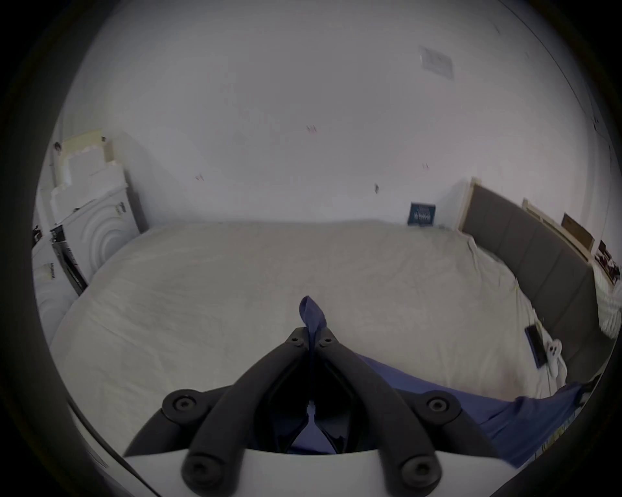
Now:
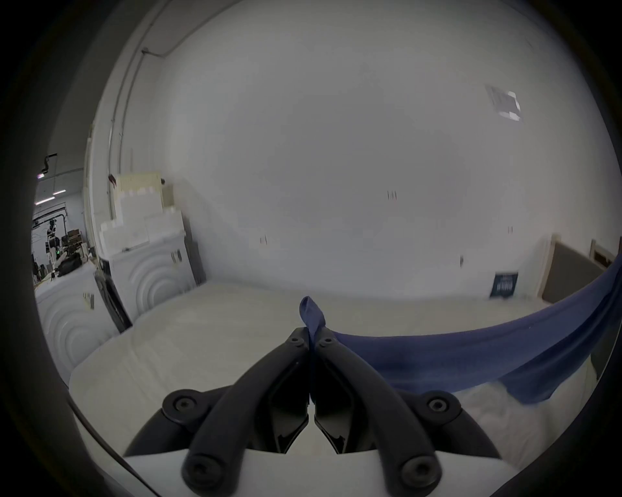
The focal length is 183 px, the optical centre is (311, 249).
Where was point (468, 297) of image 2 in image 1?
[385, 220]
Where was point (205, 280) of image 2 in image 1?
[147, 226]
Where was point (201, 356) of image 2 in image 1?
[152, 280]
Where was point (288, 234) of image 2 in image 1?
[222, 169]
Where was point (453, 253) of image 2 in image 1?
[368, 181]
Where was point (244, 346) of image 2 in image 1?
[188, 263]
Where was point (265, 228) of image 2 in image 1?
[201, 166]
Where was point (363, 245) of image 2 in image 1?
[287, 173]
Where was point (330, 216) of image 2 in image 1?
[258, 149]
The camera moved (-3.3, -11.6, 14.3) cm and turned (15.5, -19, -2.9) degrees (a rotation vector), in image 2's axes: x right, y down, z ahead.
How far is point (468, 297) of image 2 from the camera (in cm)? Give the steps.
Match in image 1: (385, 220)
Lens distortion: too large to triangulate
Estimated depth ~ 62.7 cm
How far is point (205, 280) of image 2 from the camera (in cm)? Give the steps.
Match in image 1: (147, 226)
Lens distortion: too large to triangulate
Estimated depth ~ 130.5 cm
